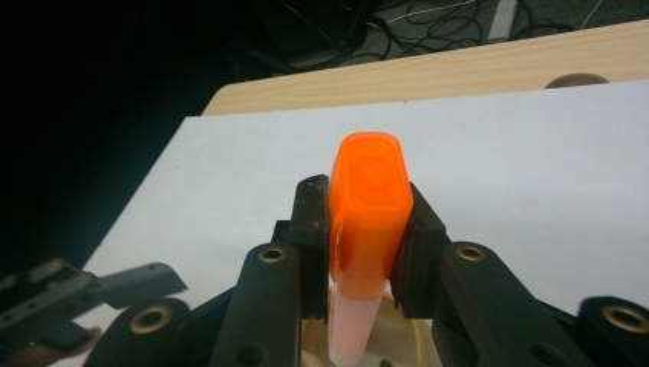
Q: From this vantage point, how far off is the surface at (247, 196)? A rough figure will do. Reply in plain English.
A: The camera sees the surface at (247, 196) at a depth of 387 mm.
Q: For this image, is the camera closer to the surface at (213, 81) or not, when compared with the highlighter @ (368, 222)? Answer yes or no.
A: No.
Q: Depth check: which is nearer the camera, the surface at (381, 46) or the surface at (548, 156)? Reply in plain English.
A: Of the surface at (381, 46) and the surface at (548, 156), the one in front from the camera's view is the surface at (548, 156).
Q: Distance, the highlighter @ (368, 222) to the surface at (536, 34)? A rough figure will do. Reply in plain English.
A: As the crow flies, the highlighter @ (368, 222) to the surface at (536, 34) is 1373 mm.
Q: Say whether the surface at (288, 116) is located less than 200 mm from the camera that shot this. Answer yes or no.
A: No.
